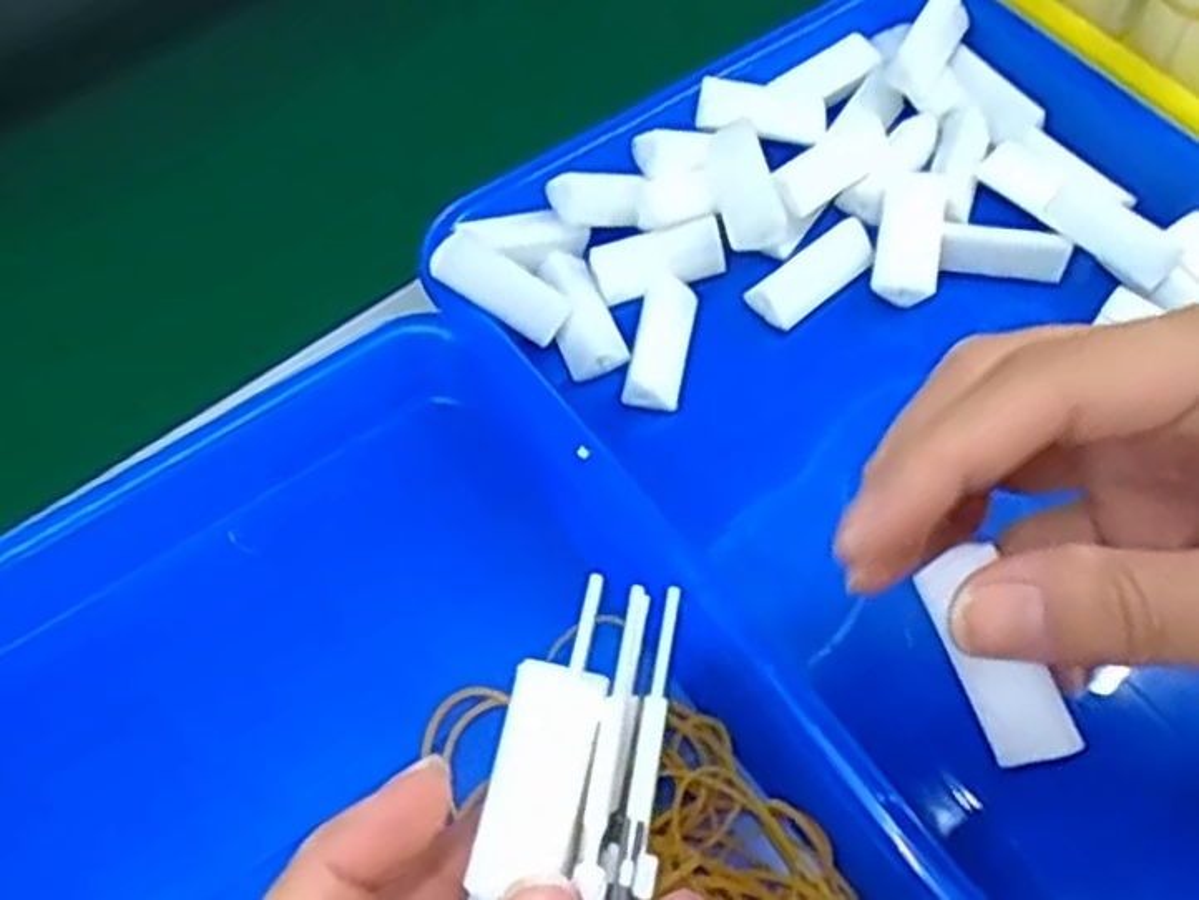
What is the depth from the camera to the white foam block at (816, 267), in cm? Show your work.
Edges: (759, 317), (869, 234)
Physical size across the view ≈ 4.7 cm
Size in the image = √((869 - 759)² + (317 - 234)²) = 138 px
Focal length ≈ 1160 px
Distance from the camera = focal length × physical size / size in the image = 1160 × 4.7 / 138 = 39.5 cm
